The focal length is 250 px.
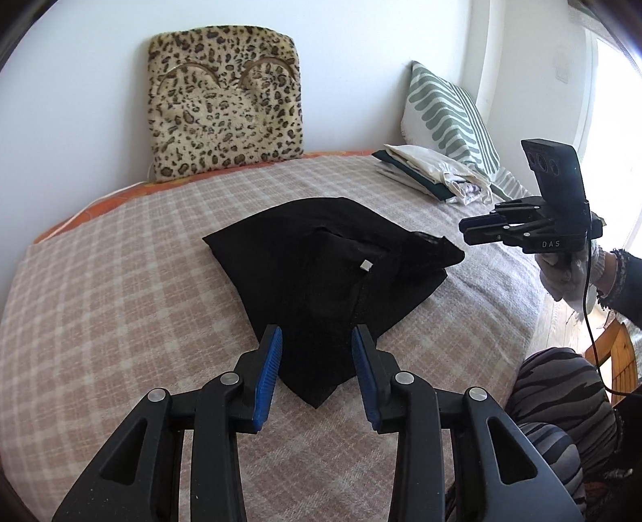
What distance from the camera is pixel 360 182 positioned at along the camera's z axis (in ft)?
1.574

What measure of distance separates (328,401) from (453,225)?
367 mm

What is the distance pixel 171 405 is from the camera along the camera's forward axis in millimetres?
60

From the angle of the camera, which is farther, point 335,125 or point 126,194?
point 335,125

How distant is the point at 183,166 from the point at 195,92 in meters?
0.168

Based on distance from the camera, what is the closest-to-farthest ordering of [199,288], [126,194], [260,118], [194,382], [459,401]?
[459,401] < [194,382] < [199,288] < [126,194] < [260,118]

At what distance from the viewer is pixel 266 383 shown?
0.078m

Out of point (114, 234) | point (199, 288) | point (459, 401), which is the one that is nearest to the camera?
point (459, 401)

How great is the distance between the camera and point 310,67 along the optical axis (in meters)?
0.544

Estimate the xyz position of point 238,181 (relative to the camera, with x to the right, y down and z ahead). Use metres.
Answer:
(-0.153, -0.148, 0.426)

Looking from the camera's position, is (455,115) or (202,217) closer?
(202,217)

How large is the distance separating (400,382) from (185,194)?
1.413ft

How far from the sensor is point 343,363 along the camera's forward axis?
0.548 feet

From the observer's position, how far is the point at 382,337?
0.674 ft

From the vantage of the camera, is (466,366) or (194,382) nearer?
(194,382)

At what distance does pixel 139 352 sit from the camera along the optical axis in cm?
15.8

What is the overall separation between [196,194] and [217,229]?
0.129 m

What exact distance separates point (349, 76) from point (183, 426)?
2.872ft

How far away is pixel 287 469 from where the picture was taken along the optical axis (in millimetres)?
115

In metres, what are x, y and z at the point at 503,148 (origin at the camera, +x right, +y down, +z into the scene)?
(1.225, -0.757, 1.201)

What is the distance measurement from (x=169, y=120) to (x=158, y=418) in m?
0.534

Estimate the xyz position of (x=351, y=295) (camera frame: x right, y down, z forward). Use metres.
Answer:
(0.026, 0.029, 0.208)

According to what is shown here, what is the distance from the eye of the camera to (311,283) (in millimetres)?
211
